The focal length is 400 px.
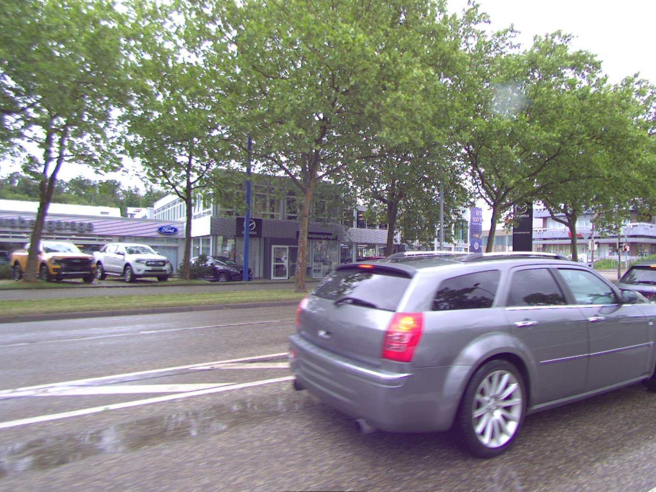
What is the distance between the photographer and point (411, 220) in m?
27.5

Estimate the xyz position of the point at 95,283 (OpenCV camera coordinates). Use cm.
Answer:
(-931, 146, 1610)

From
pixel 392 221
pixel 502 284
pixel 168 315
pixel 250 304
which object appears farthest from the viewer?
pixel 392 221

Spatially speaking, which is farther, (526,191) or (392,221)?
(392,221)

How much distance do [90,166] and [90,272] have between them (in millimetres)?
5598

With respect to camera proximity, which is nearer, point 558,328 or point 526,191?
point 558,328

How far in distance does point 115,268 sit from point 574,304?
20.2m

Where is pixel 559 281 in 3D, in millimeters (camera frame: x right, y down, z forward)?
(2135, 319, 3733)

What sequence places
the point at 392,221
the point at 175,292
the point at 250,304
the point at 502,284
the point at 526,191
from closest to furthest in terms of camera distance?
the point at 502,284, the point at 250,304, the point at 175,292, the point at 526,191, the point at 392,221

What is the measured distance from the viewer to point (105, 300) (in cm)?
1160

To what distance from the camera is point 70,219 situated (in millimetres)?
28410

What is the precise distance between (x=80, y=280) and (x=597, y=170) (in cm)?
2381

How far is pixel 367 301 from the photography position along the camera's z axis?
3021 mm

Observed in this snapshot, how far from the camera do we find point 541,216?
3065 inches

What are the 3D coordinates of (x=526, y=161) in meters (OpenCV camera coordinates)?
(9.85, -4.02, 20.11)

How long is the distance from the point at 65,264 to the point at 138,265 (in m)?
2.77

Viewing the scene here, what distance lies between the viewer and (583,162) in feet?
67.3

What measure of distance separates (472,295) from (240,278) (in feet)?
53.9

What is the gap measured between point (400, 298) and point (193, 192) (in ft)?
75.2

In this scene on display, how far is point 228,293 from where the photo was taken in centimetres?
1393

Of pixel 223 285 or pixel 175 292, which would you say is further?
pixel 223 285

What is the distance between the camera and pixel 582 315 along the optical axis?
3712mm

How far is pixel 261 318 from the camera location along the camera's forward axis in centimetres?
909
